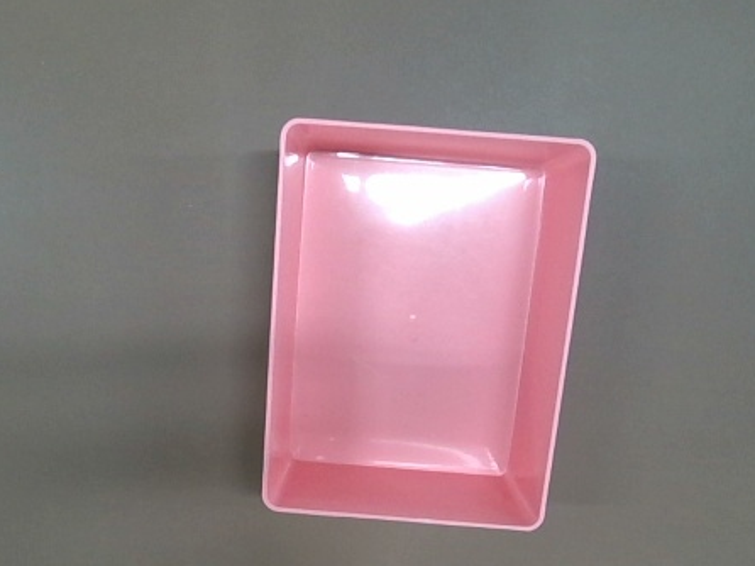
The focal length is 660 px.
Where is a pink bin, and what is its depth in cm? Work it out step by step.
Location: (430, 243)
Edge pixels: (410, 519), (439, 129)
Size in the image = sqrt((439 - 410)^2 + (519 - 129)^2) = 391 px
Real size: about 32.4 cm
Distance = focal length * real size / size in the image = 660 * 32.4 / 391 = 54.7 cm
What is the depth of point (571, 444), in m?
0.643
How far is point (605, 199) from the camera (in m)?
0.594
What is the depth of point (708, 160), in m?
0.583
